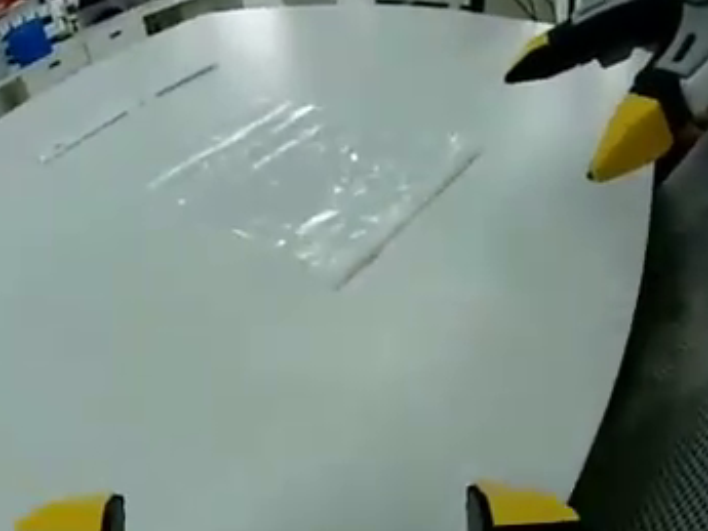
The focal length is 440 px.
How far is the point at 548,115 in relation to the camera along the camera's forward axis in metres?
0.37

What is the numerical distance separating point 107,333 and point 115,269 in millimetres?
58

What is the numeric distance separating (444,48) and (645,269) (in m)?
0.44

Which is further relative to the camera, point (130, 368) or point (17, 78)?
point (17, 78)

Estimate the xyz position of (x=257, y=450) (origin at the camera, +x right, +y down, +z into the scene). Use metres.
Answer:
(-0.038, 0.075, 0.163)

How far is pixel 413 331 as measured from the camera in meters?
0.20

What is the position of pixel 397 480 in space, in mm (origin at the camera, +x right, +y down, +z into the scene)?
(19, 81, 151)

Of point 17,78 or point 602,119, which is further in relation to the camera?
point 17,78

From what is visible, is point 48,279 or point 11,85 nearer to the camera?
point 48,279

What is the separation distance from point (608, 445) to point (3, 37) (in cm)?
273.4

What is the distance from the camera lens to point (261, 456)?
0.529 feet

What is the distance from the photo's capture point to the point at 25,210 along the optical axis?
34.7 centimetres

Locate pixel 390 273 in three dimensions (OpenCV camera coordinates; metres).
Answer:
(0.020, 0.004, 0.232)

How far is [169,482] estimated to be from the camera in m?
0.15

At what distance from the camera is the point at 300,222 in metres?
0.27

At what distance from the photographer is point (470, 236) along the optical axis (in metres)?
0.25

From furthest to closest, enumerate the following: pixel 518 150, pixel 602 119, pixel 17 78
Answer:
1. pixel 17 78
2. pixel 602 119
3. pixel 518 150

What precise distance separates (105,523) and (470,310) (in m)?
0.18

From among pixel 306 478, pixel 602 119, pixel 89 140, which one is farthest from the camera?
pixel 89 140

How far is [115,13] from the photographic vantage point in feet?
9.05

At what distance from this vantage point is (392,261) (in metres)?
0.24

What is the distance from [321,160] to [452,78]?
8.65 inches

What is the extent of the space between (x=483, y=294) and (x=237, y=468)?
0.14 meters
